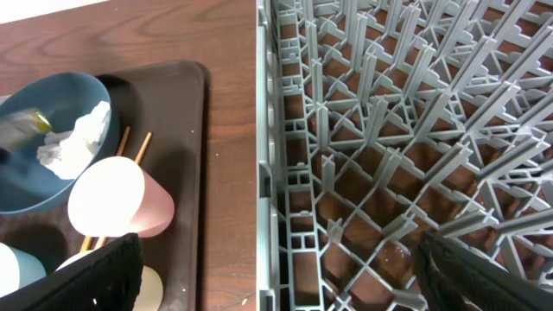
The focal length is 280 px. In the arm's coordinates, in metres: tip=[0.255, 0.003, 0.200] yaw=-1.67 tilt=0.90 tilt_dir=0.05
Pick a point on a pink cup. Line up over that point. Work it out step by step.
Pink cup: pixel (119, 204)
Where the gripper would land: (311, 279)
Gap right in the image ≈ -0.166 m
Gap up in the image ≈ 0.060 m
Image right, in the arm's axes = (cos(yaw), sin(yaw)) = (cos(-1.67), sin(-1.67)) = (-0.099, -0.995)
Image up, in the arm's axes = (-sin(yaw), cos(yaw)) = (0.995, -0.099)
Move = gap right × image right + gap up × image up = -0.166 × (-0.099, -0.995) + 0.060 × (0.995, -0.099) = (0.076, 0.159) m
Target = tip + move = (0.255, 0.003) + (0.076, 0.159) = (0.331, 0.162) m
Distance to move = √(0.076² + 0.159²) = 0.176 m
Lined up before moving (within 0.02 m)? 0.176 ≥ 0.02, so no
